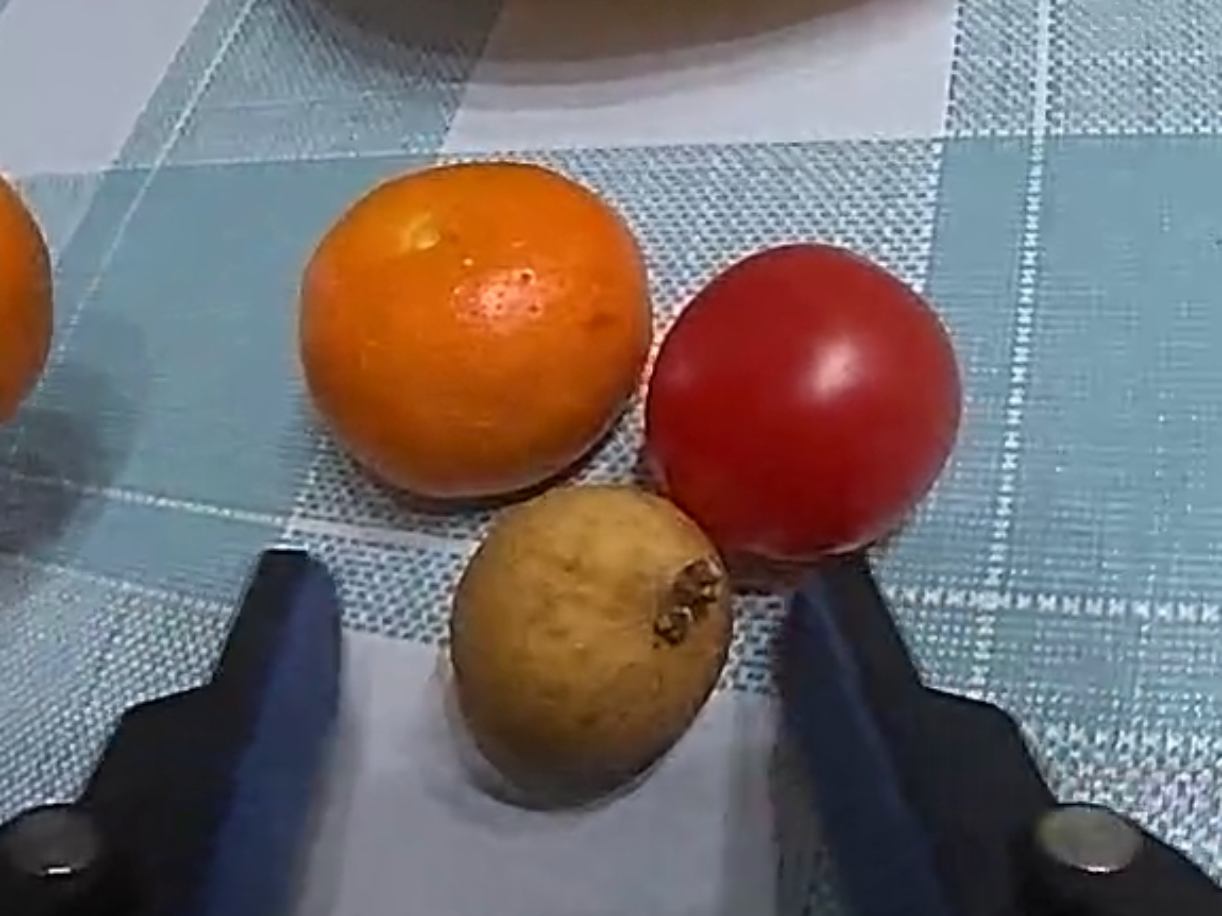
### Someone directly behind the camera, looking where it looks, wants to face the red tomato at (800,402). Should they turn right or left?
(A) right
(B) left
A

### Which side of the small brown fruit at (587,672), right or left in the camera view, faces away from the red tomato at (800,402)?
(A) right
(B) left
B

